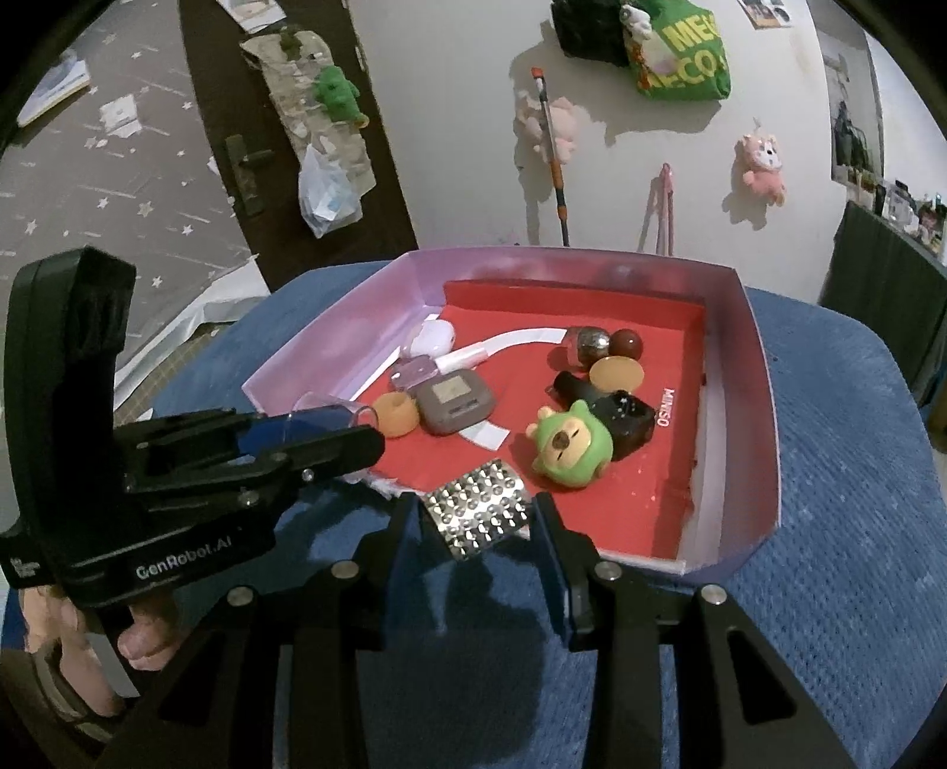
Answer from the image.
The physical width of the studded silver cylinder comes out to 1.0 inches.
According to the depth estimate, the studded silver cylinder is 3.5 inches from the camera.
